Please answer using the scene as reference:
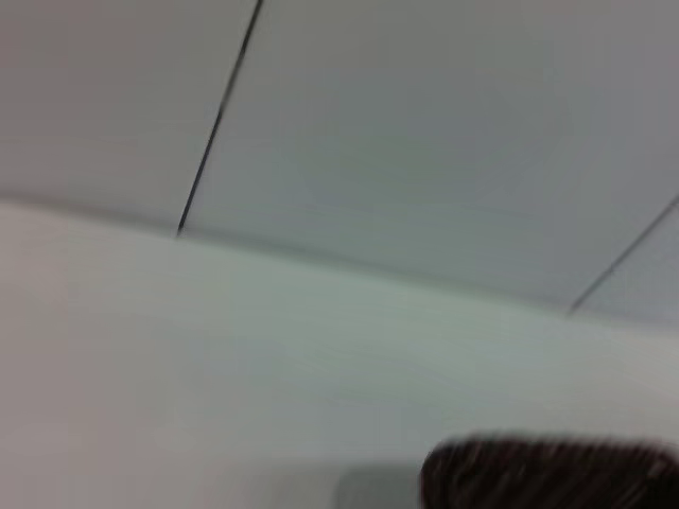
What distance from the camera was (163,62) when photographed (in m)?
0.50

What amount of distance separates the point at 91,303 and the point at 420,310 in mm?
321

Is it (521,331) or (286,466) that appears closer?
(286,466)

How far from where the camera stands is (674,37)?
53.8cm

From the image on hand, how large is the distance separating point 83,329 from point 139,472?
0.13 m

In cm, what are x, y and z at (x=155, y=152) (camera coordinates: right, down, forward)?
(-15.1, -9.0, 55.3)

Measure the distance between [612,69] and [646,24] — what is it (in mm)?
42

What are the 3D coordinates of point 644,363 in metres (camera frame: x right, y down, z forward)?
(0.358, 0.122, 0.749)

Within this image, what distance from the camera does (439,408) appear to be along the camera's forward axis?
1.878ft

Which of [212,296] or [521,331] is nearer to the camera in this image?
[212,296]

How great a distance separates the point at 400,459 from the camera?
0.51 metres

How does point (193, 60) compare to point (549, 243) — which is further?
point (549, 243)

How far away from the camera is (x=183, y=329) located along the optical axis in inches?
20.93

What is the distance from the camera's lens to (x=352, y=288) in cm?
65.3

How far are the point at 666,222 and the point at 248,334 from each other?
0.46m

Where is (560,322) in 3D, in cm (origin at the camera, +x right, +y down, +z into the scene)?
(26.1, 7.5, 74.5)

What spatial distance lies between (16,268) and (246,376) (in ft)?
0.66

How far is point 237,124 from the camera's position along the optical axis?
1.783ft

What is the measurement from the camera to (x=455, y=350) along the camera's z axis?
640mm

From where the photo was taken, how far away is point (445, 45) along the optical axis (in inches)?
20.32

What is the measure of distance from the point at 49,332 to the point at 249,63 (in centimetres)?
25.4
